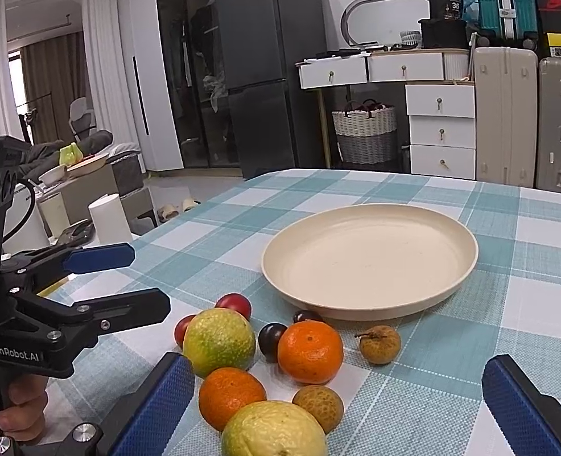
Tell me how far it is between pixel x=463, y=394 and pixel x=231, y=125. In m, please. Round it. I'd say 2.7 meters.
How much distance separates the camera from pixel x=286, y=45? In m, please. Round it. It's roughly 1.9 meters from the lens.
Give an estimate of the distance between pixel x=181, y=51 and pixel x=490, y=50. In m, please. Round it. Straight line: 2.4 meters.
